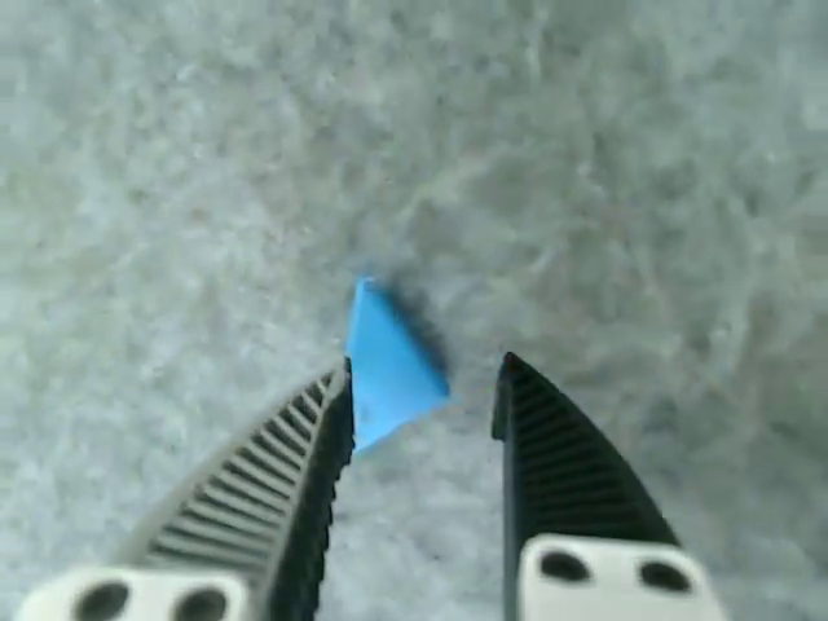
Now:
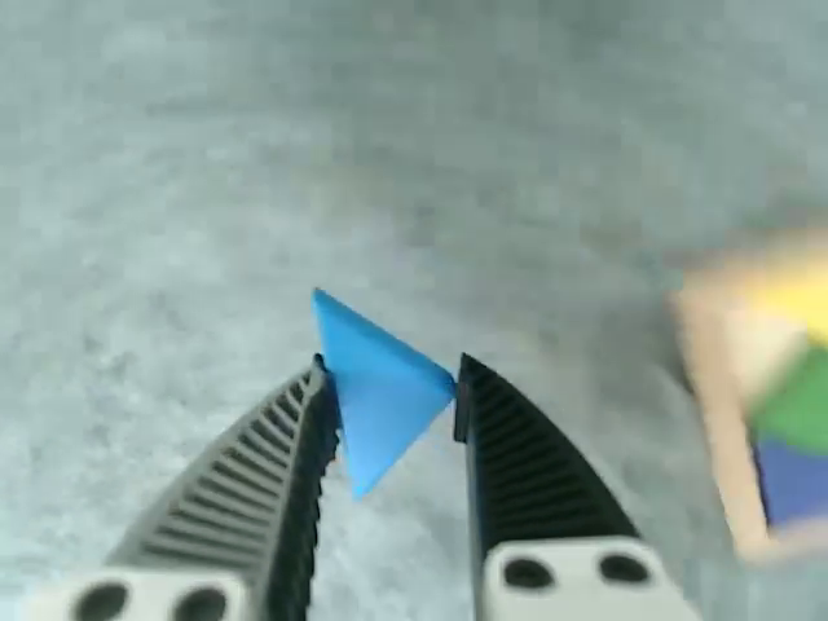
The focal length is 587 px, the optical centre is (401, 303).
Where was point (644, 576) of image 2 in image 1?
on the gripper
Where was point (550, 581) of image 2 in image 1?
on the gripper
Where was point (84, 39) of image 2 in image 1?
out of view
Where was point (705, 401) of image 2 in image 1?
out of view
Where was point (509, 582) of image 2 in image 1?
on the gripper
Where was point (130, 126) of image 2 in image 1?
[205, 95]
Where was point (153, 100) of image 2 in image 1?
[233, 64]
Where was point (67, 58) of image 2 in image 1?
[148, 21]
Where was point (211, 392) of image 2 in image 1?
hidden
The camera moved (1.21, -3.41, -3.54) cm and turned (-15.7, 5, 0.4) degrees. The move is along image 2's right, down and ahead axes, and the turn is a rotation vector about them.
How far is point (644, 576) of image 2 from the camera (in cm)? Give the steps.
In image 1: it moves with the camera, so can't triangulate
Depth by eye ≈ 7.4 cm
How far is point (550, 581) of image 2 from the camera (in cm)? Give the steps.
In image 1: it moves with the camera, so can't triangulate
Depth by eye ≈ 7.3 cm
